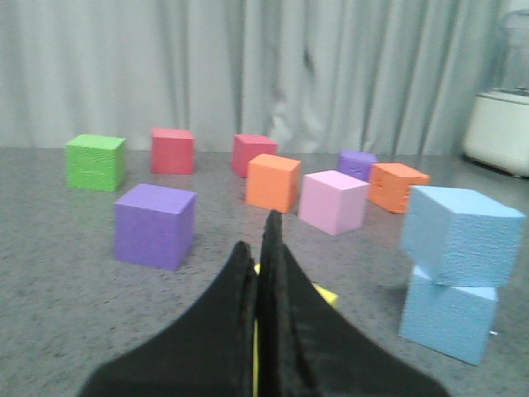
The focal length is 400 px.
When the pebbled block at pixel (96, 165) is spotted before the pink cube at pixel (333, 196) during a straight side-to-side glance across the photo, toward which side, right or left, is the glance moving?
A. right
B. left
A. right
Measuring how far the smooth block at pixel (461, 235) is from the purple cube at pixel (154, 215), with the tape's end hooked on the purple cube at pixel (154, 215), which way does the tape run across the photo: left or right?
A. left
B. right
B. right
If a caption for this image read 'the pink cube at pixel (333, 196) is on the left, the smooth block at pixel (461, 235) is on the right', would the caption contain an error?
A. yes
B. no
B. no
With only the camera's flash as light, would the pink cube at pixel (333, 196) receive less flash light than the smooth block at pixel (461, 235)?
A. no
B. yes
B. yes
If the photo were rotated a quarter turn counterclockwise, would the purple cube at pixel (154, 215) end up nearer the top or bottom?
A. top
B. bottom
B. bottom
